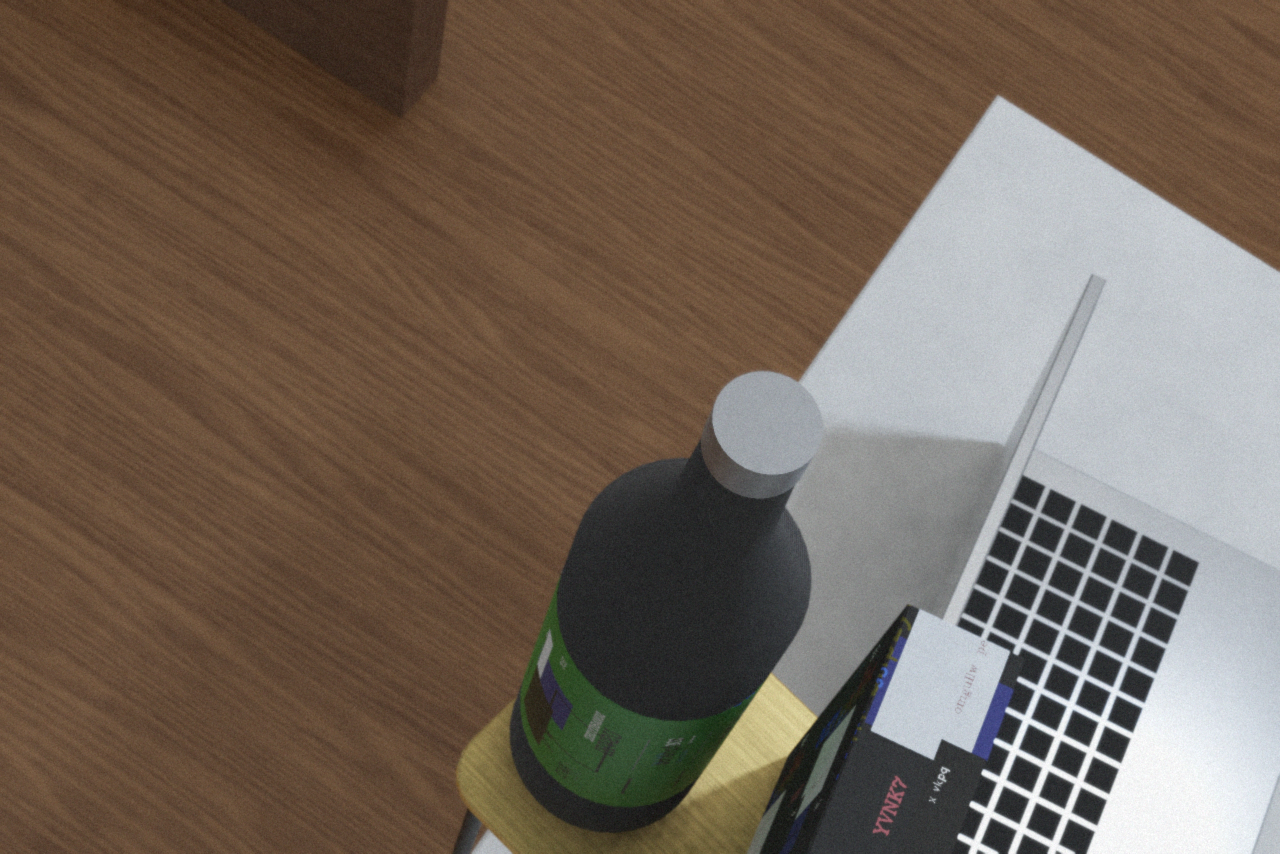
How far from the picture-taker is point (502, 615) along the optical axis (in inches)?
86.94

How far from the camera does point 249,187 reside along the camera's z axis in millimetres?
2351

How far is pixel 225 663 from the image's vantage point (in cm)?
214.7

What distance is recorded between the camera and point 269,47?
95.31 inches

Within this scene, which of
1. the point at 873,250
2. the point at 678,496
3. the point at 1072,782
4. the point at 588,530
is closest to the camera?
the point at 678,496

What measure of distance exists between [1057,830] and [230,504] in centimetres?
119.0

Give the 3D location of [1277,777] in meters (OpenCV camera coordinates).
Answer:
(0.343, 0.189, 1.232)

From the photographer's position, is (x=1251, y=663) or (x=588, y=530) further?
(x=1251, y=663)

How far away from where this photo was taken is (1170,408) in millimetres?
1327

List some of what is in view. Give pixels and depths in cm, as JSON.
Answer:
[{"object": "bottle", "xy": [669, 614], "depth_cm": 67.7}]

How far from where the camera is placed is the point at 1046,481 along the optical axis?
1.28 m

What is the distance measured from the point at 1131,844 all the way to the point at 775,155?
4.479 feet

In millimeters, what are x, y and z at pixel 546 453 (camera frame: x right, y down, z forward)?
(-93, 26, 2283)

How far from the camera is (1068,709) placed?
1229 millimetres

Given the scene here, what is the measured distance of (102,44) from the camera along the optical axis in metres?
2.39

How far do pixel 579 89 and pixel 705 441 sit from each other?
188.3cm

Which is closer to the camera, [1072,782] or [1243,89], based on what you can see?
[1072,782]

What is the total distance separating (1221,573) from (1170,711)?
0.09m
